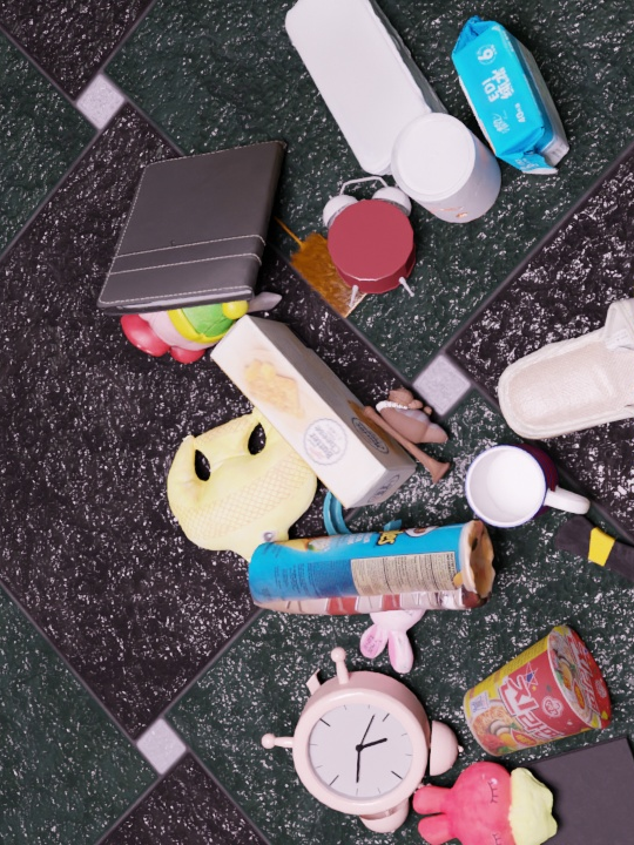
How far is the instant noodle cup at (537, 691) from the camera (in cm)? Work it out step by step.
Endpoints: (463, 708), (601, 671)
Physical span: about 13.3 cm
Span in pixels = sqrt((601 - 463)^2 + (708 - 671)^2) = 143 px
Focal length: about 1080 px
Depth = focal length * physical span / span in pixels = 1080 * 13.3 / 143 = 100.4 cm
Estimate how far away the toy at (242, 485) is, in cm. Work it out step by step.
Endpoints: (189, 436), (282, 540)
Physical span: about 14.3 cm
Span in pixels = sqrt((282 - 189)^2 + (540 - 436)^2) = 140 px
Depth = focal length * physical span / span in pixels = 1080 * 14.3 / 140 = 110.3 cm
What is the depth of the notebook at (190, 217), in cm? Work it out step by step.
Endpoints: (98, 307), (283, 144)
Physical span: about 24.5 cm
Span in pixels = sqrt((283 - 98)^2 + (307 - 144)^2) = 247 px
Depth = focal length * physical span / span in pixels = 1080 * 24.5 / 247 = 107.1 cm
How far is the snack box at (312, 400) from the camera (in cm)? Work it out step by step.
Endpoints: (234, 323), (390, 496)
Physical span: about 22.8 cm
Span in pixels = sqrt((390 - 234)^2 + (496 - 323)^2) = 233 px
Depth = focal length * physical span / span in pixels = 1080 * 22.8 / 233 = 105.7 cm
